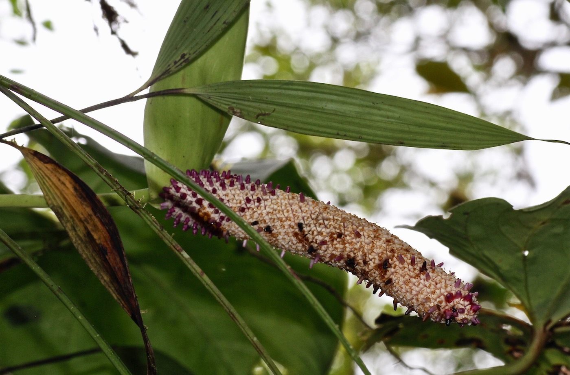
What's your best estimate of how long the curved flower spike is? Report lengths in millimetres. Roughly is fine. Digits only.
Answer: 115
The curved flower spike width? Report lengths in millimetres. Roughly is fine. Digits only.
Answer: 21
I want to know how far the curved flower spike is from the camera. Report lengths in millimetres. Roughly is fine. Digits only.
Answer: 245
